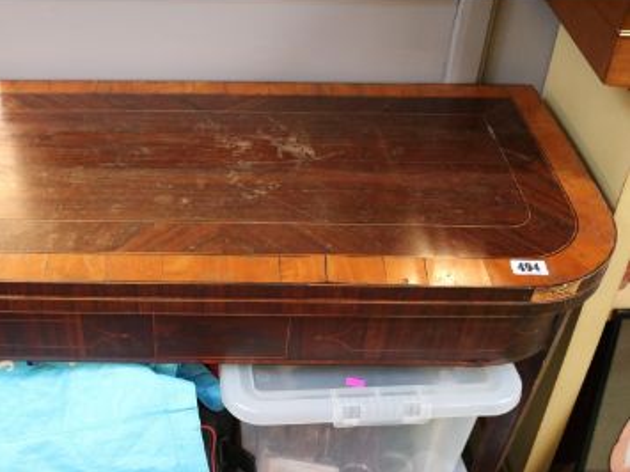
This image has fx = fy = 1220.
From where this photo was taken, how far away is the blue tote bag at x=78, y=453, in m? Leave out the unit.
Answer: 1.48
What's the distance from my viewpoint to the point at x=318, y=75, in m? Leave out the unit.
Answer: 1.78
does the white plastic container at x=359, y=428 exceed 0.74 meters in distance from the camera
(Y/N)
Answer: Y
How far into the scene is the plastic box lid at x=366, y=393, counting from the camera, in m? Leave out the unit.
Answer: 1.54
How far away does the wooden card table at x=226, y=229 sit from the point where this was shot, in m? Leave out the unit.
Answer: 1.48
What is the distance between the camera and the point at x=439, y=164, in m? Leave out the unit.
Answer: 1.59
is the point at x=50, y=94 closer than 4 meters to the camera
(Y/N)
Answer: Y
